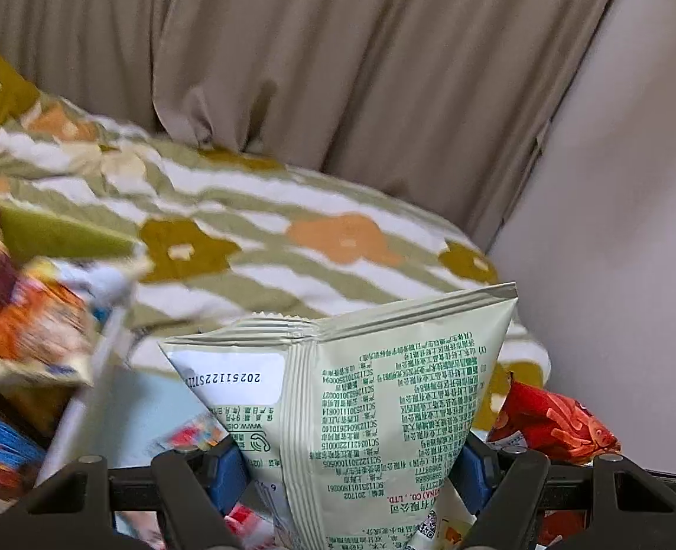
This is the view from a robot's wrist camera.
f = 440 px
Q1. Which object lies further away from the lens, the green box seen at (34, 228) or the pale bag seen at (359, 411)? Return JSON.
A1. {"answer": "green box"}

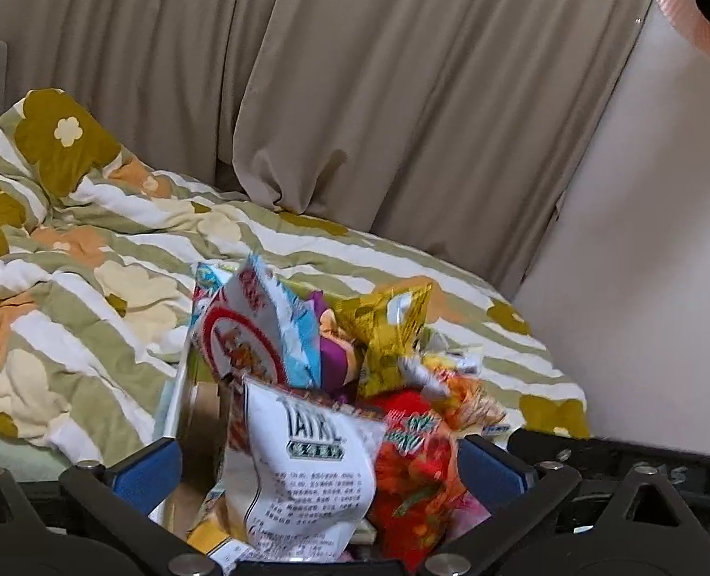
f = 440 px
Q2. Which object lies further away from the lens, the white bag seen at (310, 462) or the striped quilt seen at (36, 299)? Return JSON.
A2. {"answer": "striped quilt"}

